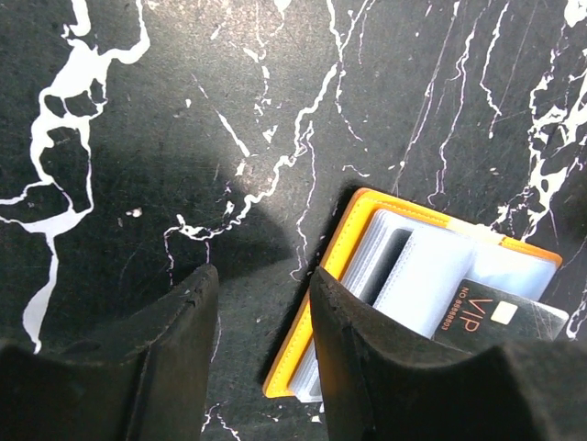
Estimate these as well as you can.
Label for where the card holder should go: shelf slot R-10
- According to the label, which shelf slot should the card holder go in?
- Slot R-10
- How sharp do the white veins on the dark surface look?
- Mostly sharp and clear
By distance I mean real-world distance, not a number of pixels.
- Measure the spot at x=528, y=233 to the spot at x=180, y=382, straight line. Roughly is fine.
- They're about 21cm apart.
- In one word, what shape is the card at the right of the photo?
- Rectangular
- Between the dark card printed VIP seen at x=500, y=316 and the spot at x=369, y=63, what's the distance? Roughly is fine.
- ~14cm
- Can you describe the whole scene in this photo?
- A dark, marble-patterned surface with white veins fills most of the view. On the right lies an object with an orange edge and pale fabric-like material, with a card tucked into it. Two dark gripper fingers reach in from the bottom.
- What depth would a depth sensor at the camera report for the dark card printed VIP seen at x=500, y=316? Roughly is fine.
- About 20cm from the camera.
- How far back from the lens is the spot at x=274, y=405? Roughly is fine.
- It's about 19cm away.
